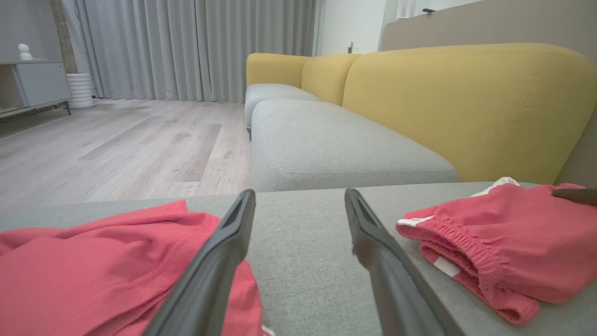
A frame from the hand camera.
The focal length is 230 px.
What's the distance from my viewpoint to the yellow sofa at x=467, y=102 (centimetres)? Answer: 65.9
Estimate how far from the lens point x=225, y=46 is. I need it in centimetres. Answer: 305.5
From this vantage point, how far off is point x=447, y=94 (centimetres)? Answer: 72.9
I'd like the distance from the camera to point x=343, y=32. I need it in centimetres. Answer: 221.7
How far away from the viewer does point x=512, y=47 sit (centimetres)? Answer: 58.2
How far does the camera sit from point x=268, y=177 (centimetres)? Answer: 55.3
farther from camera: point x=382, y=88 or point x=400, y=265? Answer: point x=382, y=88
Next, the distance between the yellow sofa at x=467, y=102 and point x=512, y=47. I need it in centimetres. Answer: 17.0
